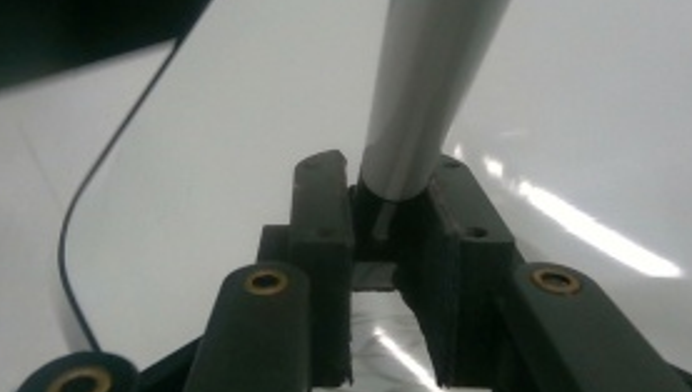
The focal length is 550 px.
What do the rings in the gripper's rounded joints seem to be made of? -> brass-coloured metal
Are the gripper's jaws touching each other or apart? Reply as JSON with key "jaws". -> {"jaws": "apart"}
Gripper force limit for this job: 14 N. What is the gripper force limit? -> The gripper force limit is 14 N.
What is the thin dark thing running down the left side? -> a thin dark cable
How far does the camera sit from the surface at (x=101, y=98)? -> The z-distance from the camera to the surface at (x=101, y=98) is 37.1 cm.
